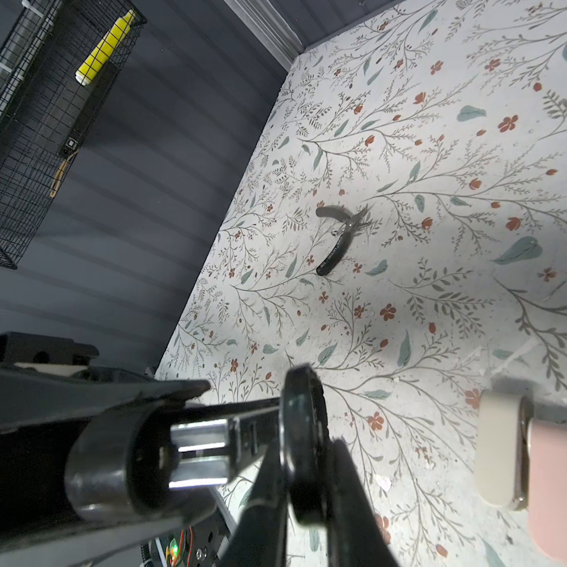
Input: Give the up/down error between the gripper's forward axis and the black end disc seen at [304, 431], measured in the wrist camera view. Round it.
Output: Should be 3 centimetres up.
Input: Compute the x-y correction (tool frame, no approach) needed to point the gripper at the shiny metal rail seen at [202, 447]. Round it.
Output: Move 3 centimetres to the left and 1 centimetre up to align with the shiny metal rail seen at [202, 447].
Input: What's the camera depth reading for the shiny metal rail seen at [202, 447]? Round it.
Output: I'd estimate 8 centimetres.
